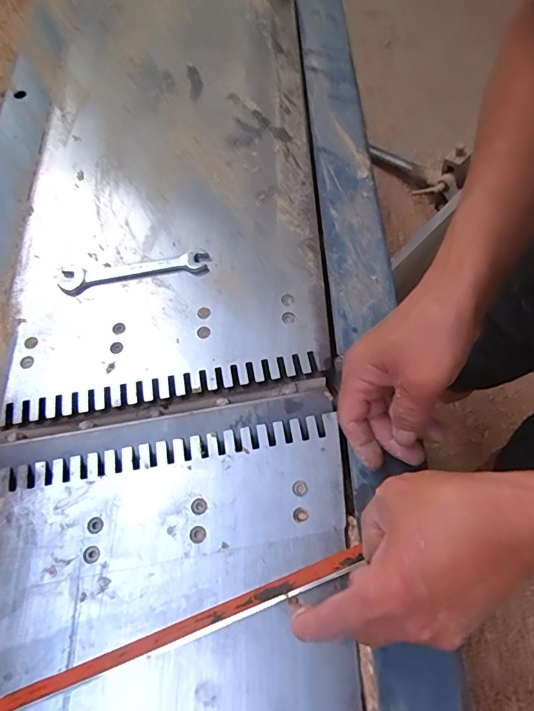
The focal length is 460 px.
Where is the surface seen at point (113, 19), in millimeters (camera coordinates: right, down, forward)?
(-208, -456, 634)

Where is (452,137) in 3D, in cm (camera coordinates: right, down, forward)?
(77.8, -91.3, 193.0)

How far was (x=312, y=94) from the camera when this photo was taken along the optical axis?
1.857ft

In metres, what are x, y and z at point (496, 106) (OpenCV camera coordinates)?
(0.165, -0.179, 0.331)

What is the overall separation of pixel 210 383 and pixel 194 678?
21.7 cm

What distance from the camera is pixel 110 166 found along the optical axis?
521 mm

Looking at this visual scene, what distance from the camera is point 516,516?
24.1 centimetres

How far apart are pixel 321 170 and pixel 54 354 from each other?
1.102 ft

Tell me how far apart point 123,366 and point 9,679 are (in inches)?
9.36

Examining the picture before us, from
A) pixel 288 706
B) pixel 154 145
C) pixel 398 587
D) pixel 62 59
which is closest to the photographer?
pixel 398 587

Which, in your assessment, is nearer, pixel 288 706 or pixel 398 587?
pixel 398 587

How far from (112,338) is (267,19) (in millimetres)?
498

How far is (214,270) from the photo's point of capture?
46.3cm

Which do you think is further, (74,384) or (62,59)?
(62,59)

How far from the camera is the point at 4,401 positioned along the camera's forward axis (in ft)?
1.337

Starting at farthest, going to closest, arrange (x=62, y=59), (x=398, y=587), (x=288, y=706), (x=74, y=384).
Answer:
(x=62, y=59), (x=74, y=384), (x=288, y=706), (x=398, y=587)

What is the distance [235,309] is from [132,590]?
0.815 ft

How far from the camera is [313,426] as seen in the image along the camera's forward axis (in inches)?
15.32

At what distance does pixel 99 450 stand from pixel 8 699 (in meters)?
0.170

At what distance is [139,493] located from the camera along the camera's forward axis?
37.0cm

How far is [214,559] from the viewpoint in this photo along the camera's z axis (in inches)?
13.67

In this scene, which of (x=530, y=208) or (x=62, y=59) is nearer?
(x=530, y=208)

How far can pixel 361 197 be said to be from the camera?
19.49 inches
